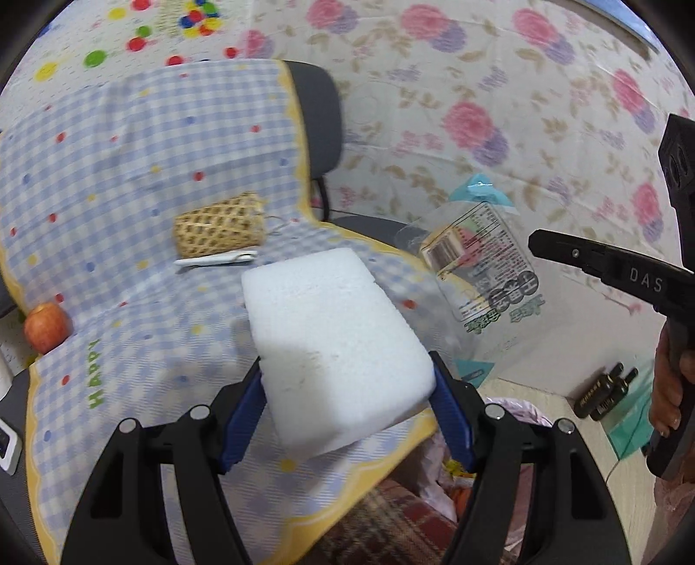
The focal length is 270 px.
| width of the white foam block | 0.07 metres |
| straight-line distance the white foam block located at (335, 343) to the checkered cloth located at (130, 174) | 0.39 metres |
| nearer to lens (the white foam block / the checkered cloth) | the white foam block |
